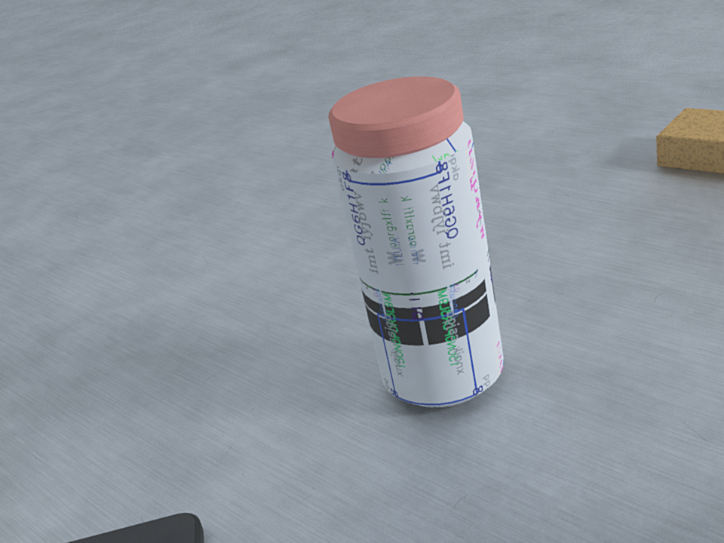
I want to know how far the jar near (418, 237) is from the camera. about 381 millimeters
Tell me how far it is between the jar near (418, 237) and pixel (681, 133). about 290 millimeters
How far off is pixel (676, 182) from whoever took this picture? about 583 millimeters
